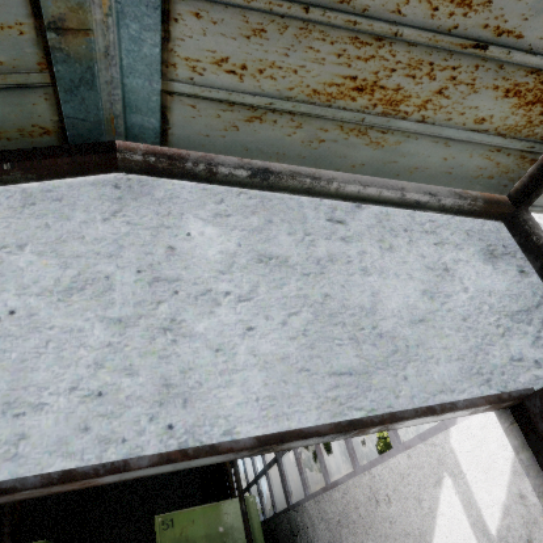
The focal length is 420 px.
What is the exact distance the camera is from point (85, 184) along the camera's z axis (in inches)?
56.3

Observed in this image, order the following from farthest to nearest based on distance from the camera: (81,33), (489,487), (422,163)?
(489,487) > (422,163) > (81,33)

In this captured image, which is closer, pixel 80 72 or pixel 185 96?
pixel 80 72

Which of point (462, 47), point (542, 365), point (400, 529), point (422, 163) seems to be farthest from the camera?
point (400, 529)

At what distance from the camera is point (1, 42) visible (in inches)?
42.5

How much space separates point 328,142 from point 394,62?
0.30m

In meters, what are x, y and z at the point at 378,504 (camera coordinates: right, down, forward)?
(1.48, 3.23, 5.52)

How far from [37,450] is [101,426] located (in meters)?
0.14

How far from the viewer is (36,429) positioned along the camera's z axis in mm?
928

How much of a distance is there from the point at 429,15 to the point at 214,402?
1160mm

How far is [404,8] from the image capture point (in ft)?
3.87

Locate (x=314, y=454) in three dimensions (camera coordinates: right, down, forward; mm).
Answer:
(2565, 11126, 24326)

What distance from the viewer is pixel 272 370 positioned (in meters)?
1.16

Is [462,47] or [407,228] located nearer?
[462,47]

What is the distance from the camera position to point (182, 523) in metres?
7.59

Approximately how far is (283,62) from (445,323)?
0.95 m

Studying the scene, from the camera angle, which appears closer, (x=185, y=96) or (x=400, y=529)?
(x=185, y=96)

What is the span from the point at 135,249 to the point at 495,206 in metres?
1.33

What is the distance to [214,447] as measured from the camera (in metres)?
0.99

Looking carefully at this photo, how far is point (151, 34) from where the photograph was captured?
1177 millimetres

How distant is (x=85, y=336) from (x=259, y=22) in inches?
37.1

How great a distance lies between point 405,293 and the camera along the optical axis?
146 cm

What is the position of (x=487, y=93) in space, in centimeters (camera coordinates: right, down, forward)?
(66, -54, 139)
